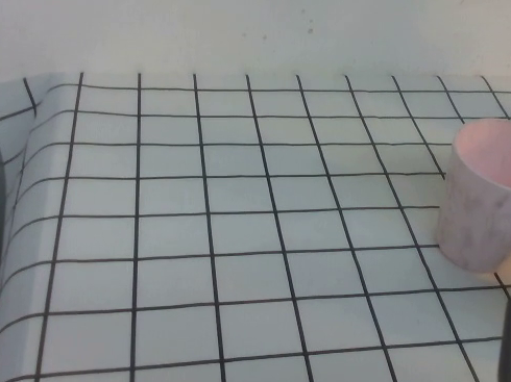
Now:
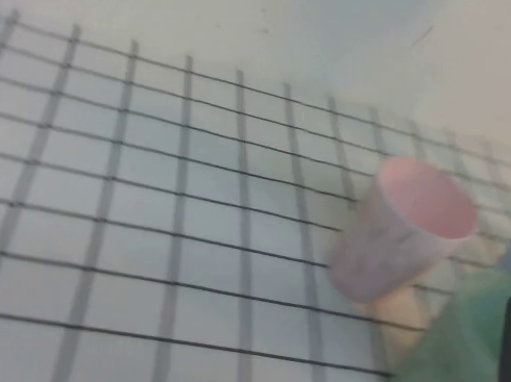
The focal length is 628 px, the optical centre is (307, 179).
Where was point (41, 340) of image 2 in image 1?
[191, 381]
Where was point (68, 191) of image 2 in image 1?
[175, 235]
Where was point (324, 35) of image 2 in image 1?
[372, 18]
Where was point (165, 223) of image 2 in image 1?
[270, 242]
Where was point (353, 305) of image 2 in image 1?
[472, 277]
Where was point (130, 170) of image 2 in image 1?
[225, 200]
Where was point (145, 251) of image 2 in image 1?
[260, 274]
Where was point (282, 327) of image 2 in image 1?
[408, 316]
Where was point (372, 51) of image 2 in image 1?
[423, 20]
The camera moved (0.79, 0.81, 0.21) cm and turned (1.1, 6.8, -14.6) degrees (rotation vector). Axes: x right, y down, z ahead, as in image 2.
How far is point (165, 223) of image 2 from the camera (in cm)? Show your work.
Same point in image 1: (270, 242)
Lens distortion: small
With the camera's turn undone = (270, 242) rotated by (-1.1, -6.8, 14.6) degrees = (178, 234)
Parallax in x = 178 - 165 = 13 px
Pixels from centre = 178 - 307 = -129 px
Depth = (focal length · move right - pixels from centre · move ahead) / parallax = (628 · 0.79 - (-129) · 0.21) / 13 = (496.12 - (-27.09)) / 13 = 523.21 / 13 = 40.2 cm
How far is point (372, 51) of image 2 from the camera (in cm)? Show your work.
Same point in image 1: (423, 20)
Lens distortion: small
With the camera's turn undone = (423, 20) rotated by (-1.1, -6.8, 14.6) degrees = (381, 60)
Parallax in x = 381 - 372 = 9 px, too small to triangulate
Estimated depth ≈ 58.6 cm
